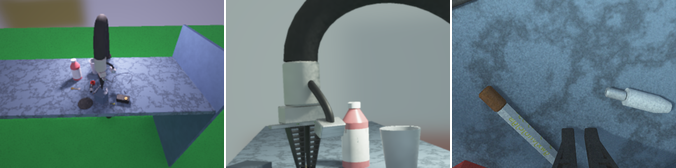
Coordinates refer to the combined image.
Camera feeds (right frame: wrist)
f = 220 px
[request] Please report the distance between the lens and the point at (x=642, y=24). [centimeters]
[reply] 10.6
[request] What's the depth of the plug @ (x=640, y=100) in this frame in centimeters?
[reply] 11.2
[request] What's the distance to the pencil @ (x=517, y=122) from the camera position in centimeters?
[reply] 11.9
